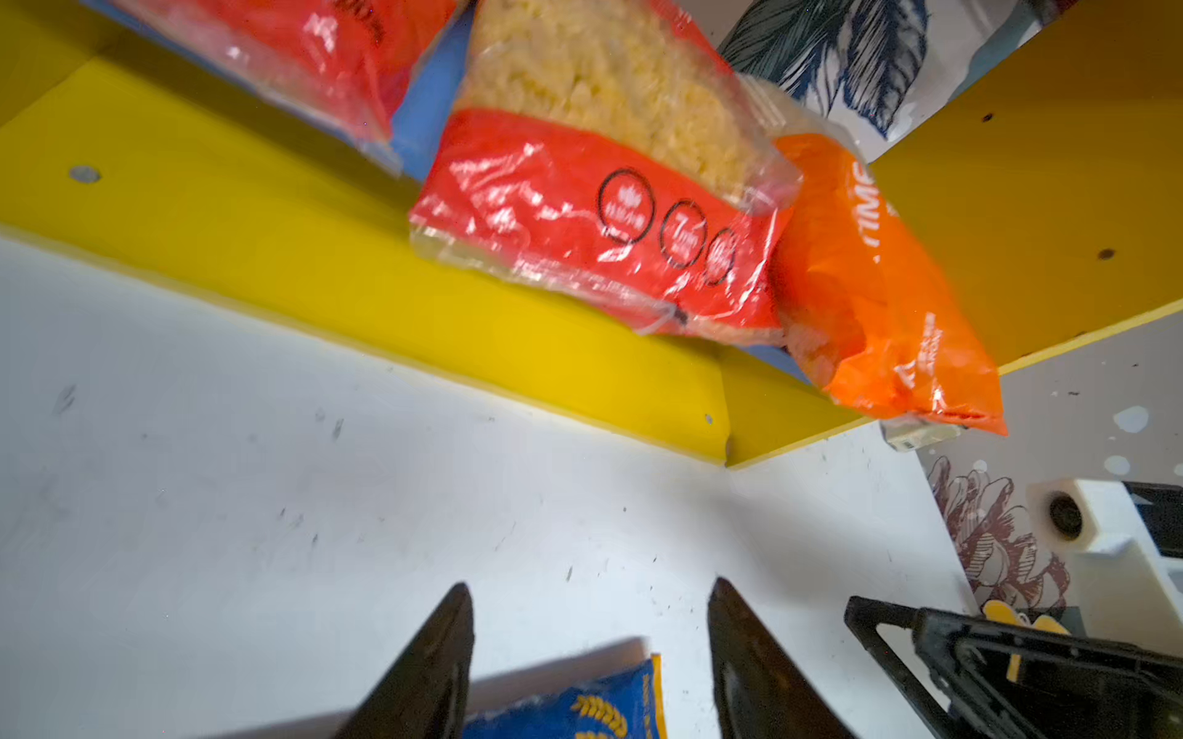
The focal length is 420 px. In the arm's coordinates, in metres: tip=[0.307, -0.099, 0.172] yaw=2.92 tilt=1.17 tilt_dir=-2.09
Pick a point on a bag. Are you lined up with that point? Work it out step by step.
Bag: at (610, 188)
Spot straight below the gripper: (405, 636)
Offset right in the image ≈ -0.010 m (as if seen from straight overhead; perspective puts the point's pixel right of the landing spot)
Offset up in the image ≈ 0.106 m
Image right, in the arm's axes = (cos(yaw), sin(yaw)) = (cos(2.92), sin(2.92)) = (-0.976, 0.220)
Image up, in the arm's axes = (-sin(yaw), cos(yaw)) = (-0.220, -0.976)
Move = offset right × image right + offset up × image up = -0.010 × (-0.976, 0.220) + 0.106 × (-0.220, -0.976) = (-0.014, -0.106) m
Goal = tip + move = (0.307, -0.099) + (-0.014, -0.106) = (0.293, -0.205) m
Length of the move = √((-0.014)² + (-0.106)²) = 0.107 m
Lined up (within 0.02 m)? 0.107 ≥ 0.02, so no
